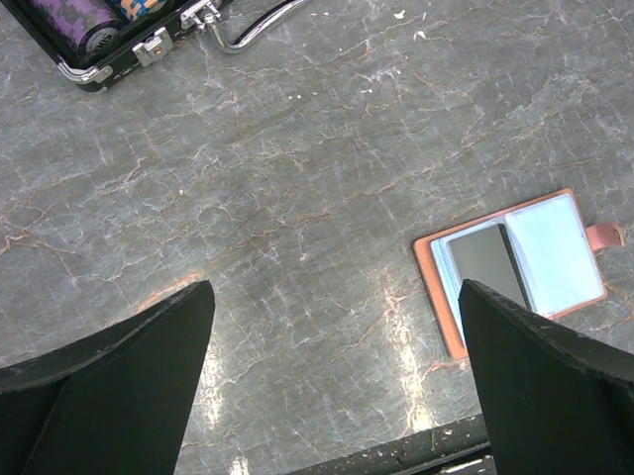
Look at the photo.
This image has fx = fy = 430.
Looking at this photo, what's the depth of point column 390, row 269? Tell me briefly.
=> 35.1 cm or so.
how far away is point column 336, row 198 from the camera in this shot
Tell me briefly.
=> 35.0 cm from the camera.
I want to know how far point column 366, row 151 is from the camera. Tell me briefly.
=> Estimated at 35.6 cm.
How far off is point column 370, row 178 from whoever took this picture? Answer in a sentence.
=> It's 35.5 cm away.
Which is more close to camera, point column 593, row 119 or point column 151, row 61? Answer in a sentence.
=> Point column 151, row 61 is nearer.
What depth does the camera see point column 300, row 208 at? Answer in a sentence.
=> I'd say 34.6 cm.
